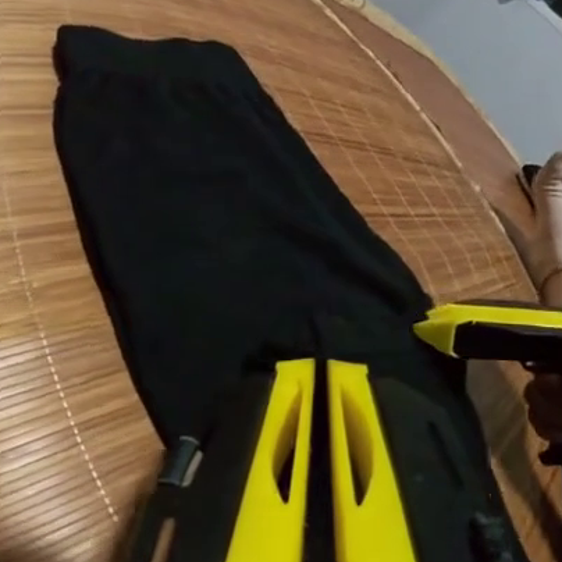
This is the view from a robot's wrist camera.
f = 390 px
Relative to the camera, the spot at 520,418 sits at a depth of 375 millimeters.
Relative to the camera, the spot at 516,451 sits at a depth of 339 millimeters.
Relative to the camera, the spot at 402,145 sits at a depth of 579 millimeters.
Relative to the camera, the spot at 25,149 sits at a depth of 223 millimeters.
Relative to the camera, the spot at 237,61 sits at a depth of 386 millimeters.
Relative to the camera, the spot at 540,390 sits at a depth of 253 millimeters.
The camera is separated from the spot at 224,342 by 213 millimeters.
